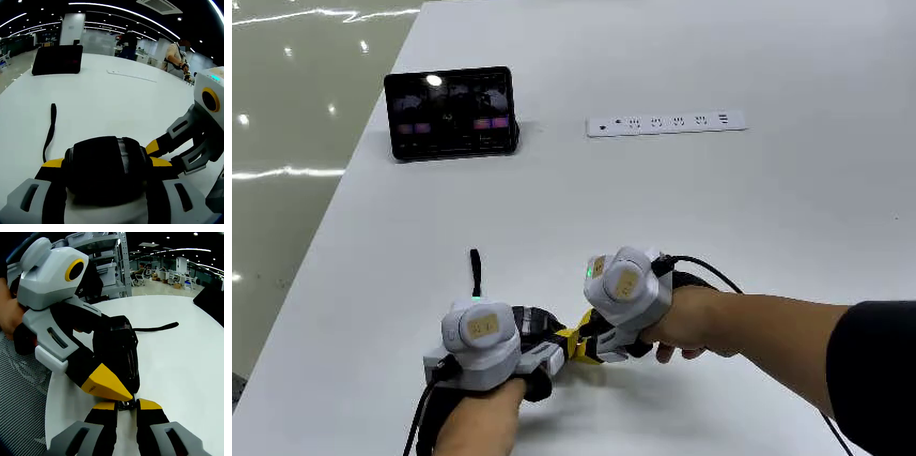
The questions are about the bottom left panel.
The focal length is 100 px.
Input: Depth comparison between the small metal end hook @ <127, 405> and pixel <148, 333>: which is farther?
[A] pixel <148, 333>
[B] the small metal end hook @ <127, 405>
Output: A
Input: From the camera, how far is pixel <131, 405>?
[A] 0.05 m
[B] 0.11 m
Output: B
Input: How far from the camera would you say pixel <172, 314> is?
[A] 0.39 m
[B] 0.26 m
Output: B
